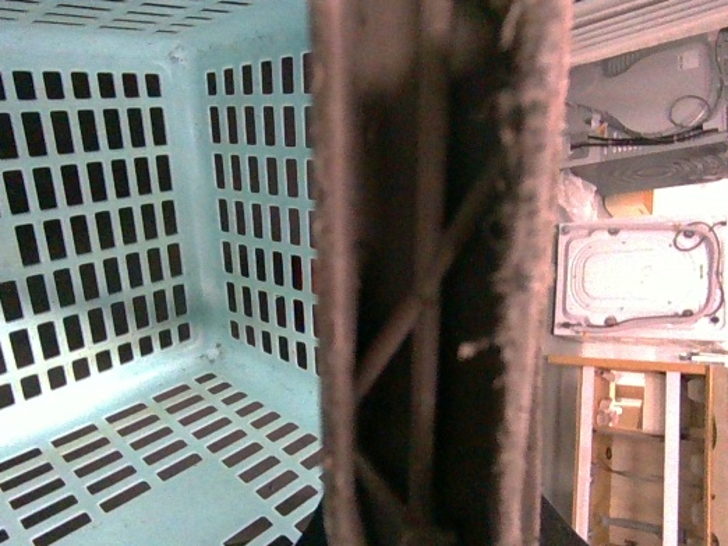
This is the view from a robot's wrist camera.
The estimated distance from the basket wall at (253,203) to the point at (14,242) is 0.125m.
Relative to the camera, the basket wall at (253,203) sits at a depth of 0.329m.
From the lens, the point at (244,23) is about 0.286m away.
